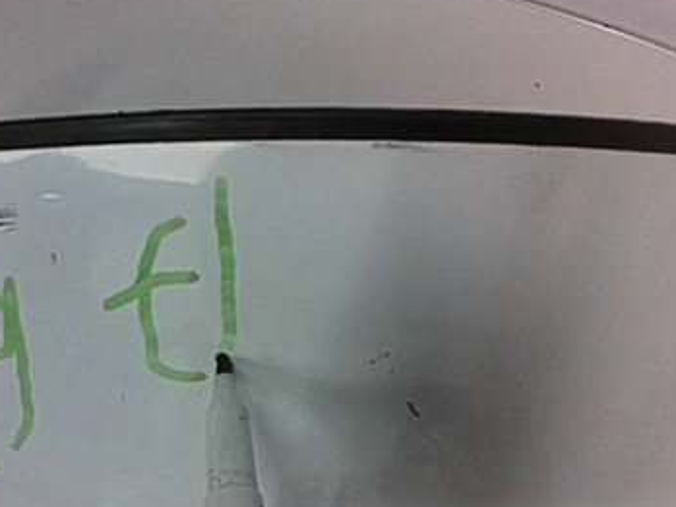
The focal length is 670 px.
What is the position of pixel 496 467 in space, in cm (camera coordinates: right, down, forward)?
(3.9, 5.1, 15.2)

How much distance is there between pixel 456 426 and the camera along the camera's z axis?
14.9 centimetres

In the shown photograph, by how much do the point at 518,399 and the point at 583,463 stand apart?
2.7cm

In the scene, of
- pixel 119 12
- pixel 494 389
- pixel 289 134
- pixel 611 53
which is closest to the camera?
pixel 289 134

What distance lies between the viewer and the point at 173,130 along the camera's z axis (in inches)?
4.96

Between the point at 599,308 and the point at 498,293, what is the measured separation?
2.4 cm

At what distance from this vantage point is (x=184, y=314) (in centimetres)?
13.8

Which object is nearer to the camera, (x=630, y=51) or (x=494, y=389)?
(x=494, y=389)

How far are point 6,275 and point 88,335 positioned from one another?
0.074ft

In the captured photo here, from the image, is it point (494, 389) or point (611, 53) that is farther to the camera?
point (611, 53)

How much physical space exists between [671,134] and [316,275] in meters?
0.08

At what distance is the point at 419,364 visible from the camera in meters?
0.14

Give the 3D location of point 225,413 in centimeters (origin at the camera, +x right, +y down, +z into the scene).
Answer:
(-2.2, 3.2, 12.9)

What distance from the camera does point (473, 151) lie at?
0.13 meters

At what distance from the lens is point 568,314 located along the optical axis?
0.14 metres

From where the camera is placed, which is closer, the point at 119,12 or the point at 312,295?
the point at 312,295

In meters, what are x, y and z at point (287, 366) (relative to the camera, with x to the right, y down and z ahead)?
(-0.011, 0.025, 0.143)

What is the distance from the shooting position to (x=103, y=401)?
0.14 meters

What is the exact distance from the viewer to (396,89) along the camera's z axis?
1.412ft

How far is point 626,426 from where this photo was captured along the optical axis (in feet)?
0.49

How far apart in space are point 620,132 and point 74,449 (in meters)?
0.14

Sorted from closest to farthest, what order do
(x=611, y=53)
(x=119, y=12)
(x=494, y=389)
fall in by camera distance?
(x=494, y=389) → (x=611, y=53) → (x=119, y=12)

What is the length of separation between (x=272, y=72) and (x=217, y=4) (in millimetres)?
105
